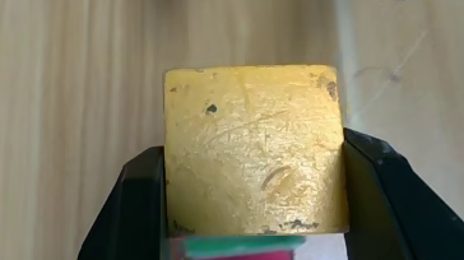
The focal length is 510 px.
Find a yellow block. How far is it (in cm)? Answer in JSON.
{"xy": [254, 147], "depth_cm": 11.5}
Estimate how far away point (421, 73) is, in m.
0.253
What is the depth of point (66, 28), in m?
0.285
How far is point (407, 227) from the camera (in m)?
0.085
